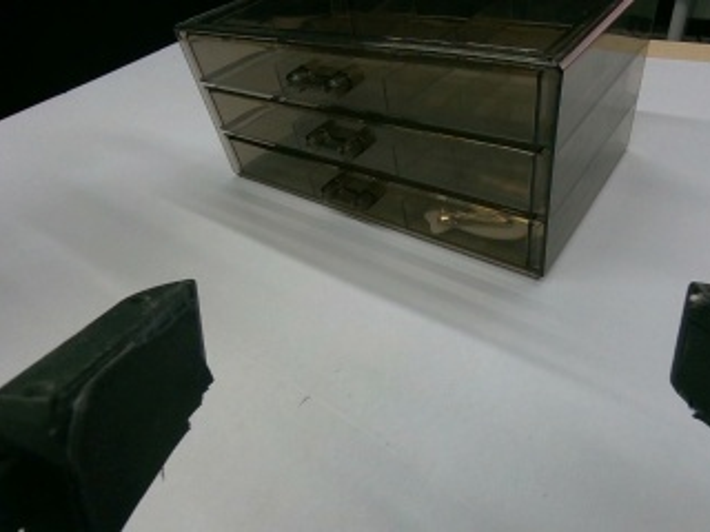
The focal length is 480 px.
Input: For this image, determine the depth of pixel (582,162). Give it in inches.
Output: 8.4 inches
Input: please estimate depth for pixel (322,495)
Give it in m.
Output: 0.175 metres
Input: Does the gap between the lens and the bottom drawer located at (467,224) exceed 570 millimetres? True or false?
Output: false
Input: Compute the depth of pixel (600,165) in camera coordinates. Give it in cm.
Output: 24.3 centimetres
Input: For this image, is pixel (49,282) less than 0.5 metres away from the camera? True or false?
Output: true
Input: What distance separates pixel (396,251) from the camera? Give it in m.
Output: 0.263 metres
